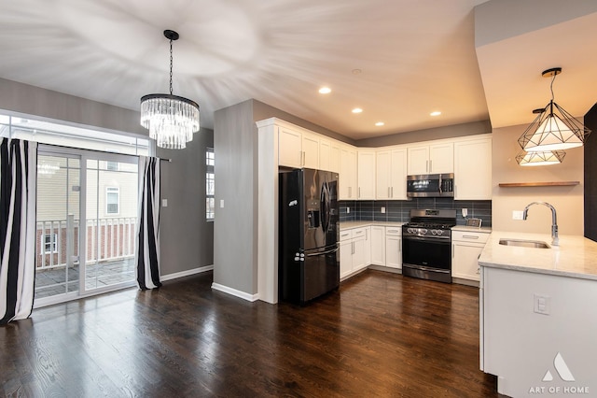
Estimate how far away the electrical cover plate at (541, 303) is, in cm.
179.1
